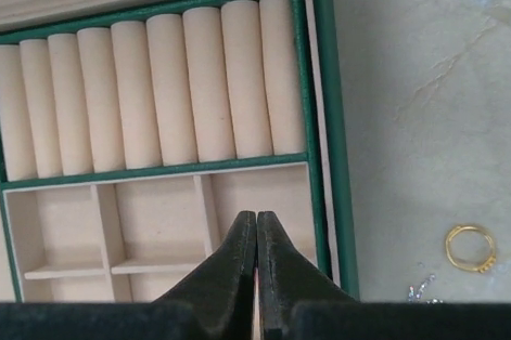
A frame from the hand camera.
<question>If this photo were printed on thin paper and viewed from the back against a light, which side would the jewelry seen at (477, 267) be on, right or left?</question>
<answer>Left</answer>
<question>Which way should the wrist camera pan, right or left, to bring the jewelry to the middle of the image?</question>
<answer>Right</answer>
